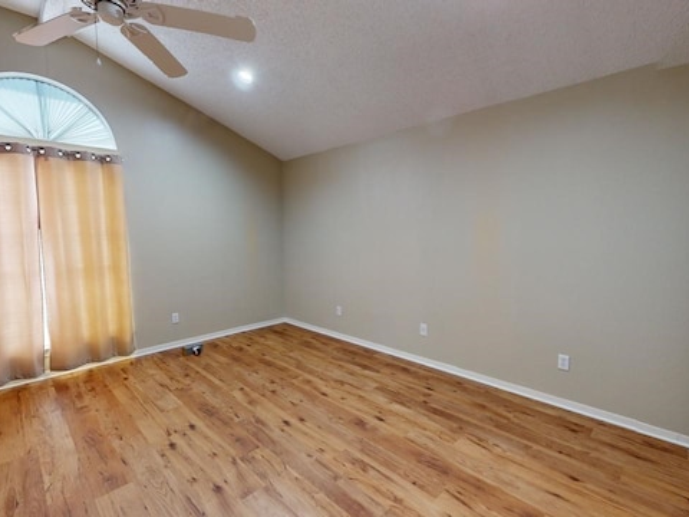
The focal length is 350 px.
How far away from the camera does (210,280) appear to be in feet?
13.8

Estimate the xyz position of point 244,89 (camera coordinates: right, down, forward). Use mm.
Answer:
(-985, -1648, 3355)

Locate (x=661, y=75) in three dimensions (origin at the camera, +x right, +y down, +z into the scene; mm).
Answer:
(1932, -1122, 2240)

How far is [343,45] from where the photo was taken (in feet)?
8.32

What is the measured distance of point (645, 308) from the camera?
234 cm

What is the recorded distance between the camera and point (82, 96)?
10.5 ft

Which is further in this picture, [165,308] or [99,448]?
[165,308]

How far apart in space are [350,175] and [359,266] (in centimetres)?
105

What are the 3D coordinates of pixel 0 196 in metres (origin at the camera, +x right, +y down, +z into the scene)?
(-2.84, -0.51, 2.72)

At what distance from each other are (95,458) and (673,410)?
3.52 meters

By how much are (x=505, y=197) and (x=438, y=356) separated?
1.57m

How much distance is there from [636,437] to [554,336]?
725mm

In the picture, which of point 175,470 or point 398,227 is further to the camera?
point 398,227

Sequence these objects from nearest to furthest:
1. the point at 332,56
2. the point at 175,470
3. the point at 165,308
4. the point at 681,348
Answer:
the point at 175,470
the point at 681,348
the point at 332,56
the point at 165,308

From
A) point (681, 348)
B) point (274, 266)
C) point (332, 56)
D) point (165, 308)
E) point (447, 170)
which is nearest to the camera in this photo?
point (681, 348)

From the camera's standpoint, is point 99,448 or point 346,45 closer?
point 99,448

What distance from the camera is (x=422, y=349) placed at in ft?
11.5

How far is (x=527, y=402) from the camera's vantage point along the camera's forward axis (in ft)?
8.98

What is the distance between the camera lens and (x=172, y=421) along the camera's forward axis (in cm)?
239

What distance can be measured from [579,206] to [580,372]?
3.91ft

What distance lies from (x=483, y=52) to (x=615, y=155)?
1.12 m

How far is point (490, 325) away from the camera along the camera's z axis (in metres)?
3.03

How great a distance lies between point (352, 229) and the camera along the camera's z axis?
13.3 feet
